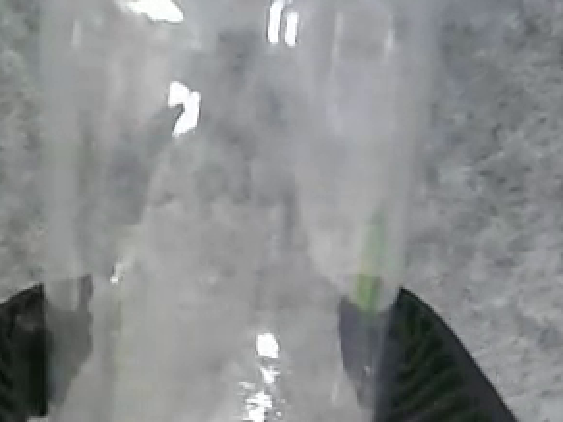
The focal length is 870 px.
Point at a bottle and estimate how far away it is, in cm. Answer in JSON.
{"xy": [240, 12], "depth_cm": 11.6}
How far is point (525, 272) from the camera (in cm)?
14.3
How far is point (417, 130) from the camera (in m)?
0.129
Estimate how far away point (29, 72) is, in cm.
12.5
